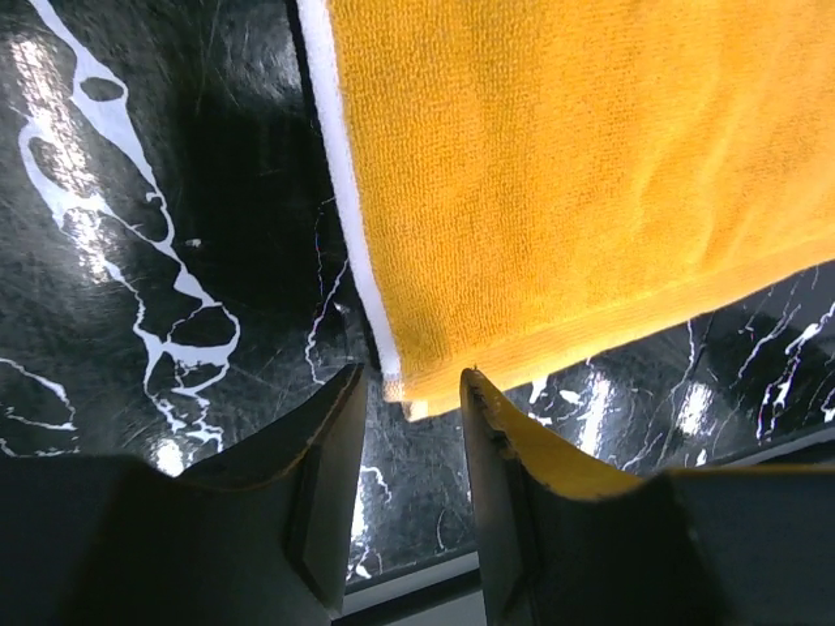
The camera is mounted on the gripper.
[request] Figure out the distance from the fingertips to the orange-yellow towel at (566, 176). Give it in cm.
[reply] 7.5
